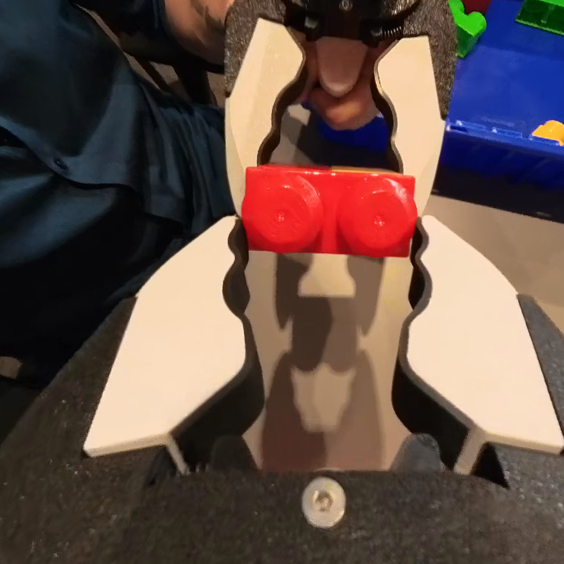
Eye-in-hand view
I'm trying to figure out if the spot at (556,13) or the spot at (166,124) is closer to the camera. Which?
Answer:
The spot at (556,13).
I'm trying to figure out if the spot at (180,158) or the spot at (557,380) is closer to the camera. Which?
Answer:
The spot at (557,380).
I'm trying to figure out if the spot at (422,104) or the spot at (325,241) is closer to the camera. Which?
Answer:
The spot at (325,241).
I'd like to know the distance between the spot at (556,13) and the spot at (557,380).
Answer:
Roughly 50.4 centimeters.
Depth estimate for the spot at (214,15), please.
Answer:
Roughly 36.7 centimeters.
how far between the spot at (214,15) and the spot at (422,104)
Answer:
Roughly 31.7 centimeters.
